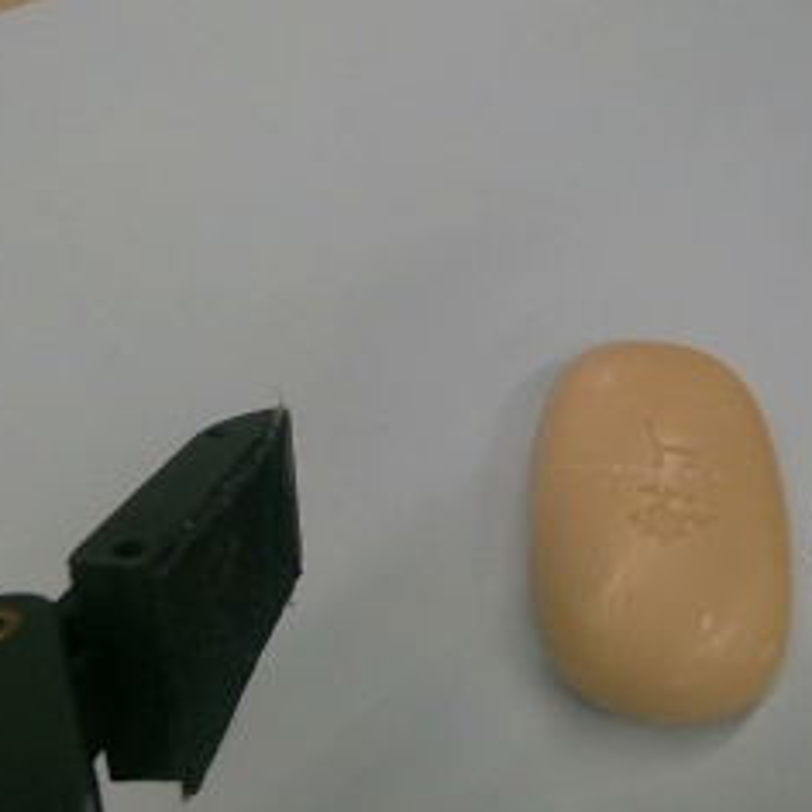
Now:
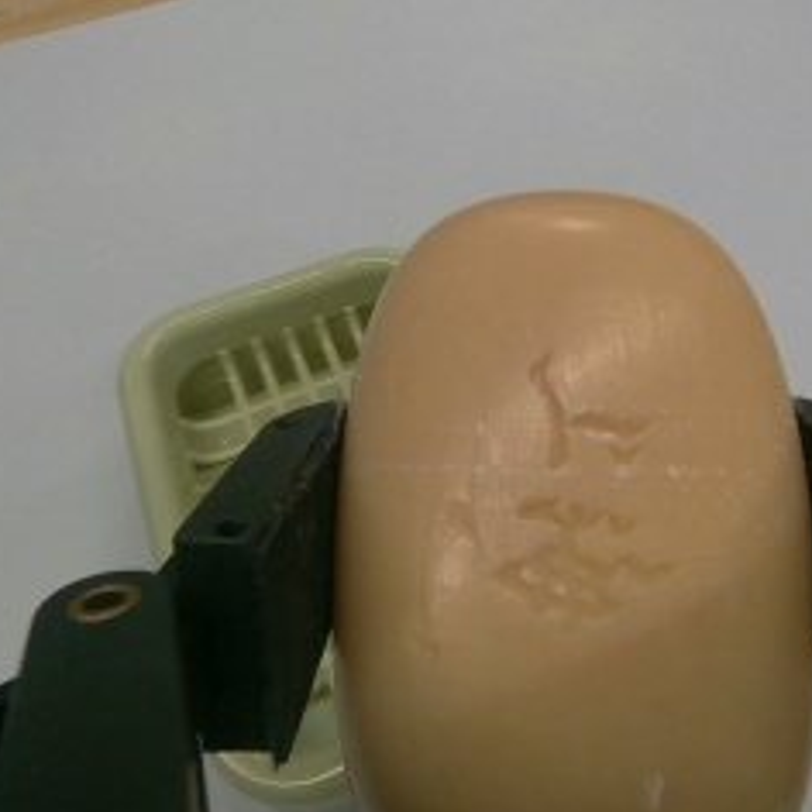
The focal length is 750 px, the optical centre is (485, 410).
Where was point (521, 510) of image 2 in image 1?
moved
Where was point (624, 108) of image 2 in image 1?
[150, 213]
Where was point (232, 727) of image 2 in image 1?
on the gripper
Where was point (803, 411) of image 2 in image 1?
on the gripper
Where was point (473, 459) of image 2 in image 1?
moved
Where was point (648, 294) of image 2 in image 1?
moved
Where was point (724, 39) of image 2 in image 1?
[279, 116]
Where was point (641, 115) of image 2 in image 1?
[170, 219]
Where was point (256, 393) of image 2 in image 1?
out of view
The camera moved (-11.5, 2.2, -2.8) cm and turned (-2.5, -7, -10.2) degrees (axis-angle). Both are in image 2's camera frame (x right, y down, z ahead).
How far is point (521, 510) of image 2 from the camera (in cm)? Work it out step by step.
Match in image 1: it moved, so can't triangulate
Depth ~ 7.1 cm
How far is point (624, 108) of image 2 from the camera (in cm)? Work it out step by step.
Match in image 1: (150, 213)
Lens distortion: small
Corrected for the turn = (150, 213) rotated by (2.5, 7, 10.2) degrees = (292, 140)
Parallax in x = 292 - 624 = -332 px
Pixels from centre = 292 - 485 = -193 px
Depth = (focal length * move right - pixels from centre * move ahead) / parallax = (750 * (-11.5) - (-193) * (-2.8)) / (-332) = (-8625 - 540.4) / (-332) = -9165.4 / (-332) = 27.6 cm
